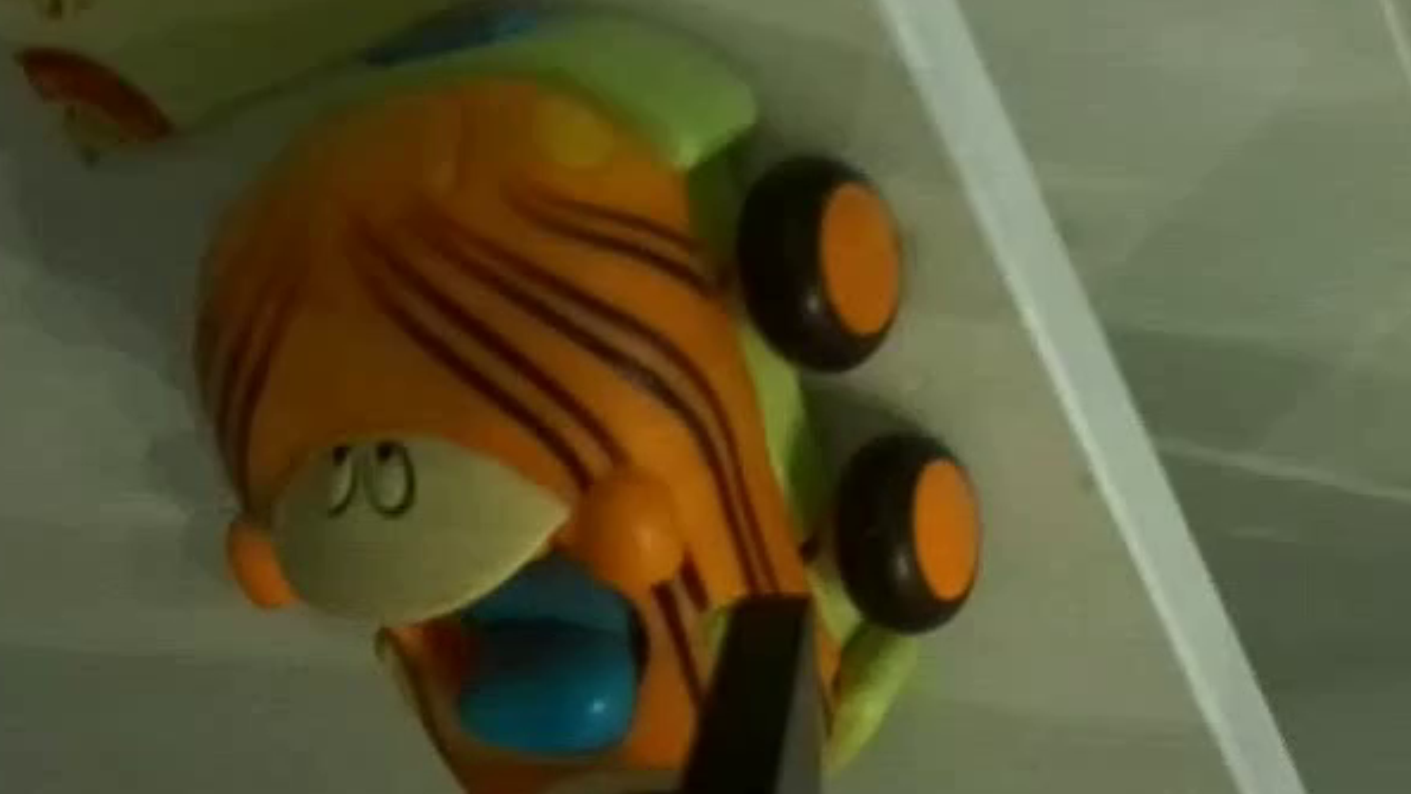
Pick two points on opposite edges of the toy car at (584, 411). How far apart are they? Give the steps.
True size ~ 9.3 cm
Edges: (230, 530), (899, 306)
Size in pixels = sqrt((899 - 230)**2 + (530 - 306)**2) = 706 px
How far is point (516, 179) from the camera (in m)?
0.208
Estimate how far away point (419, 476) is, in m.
0.211
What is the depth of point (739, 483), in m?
0.228
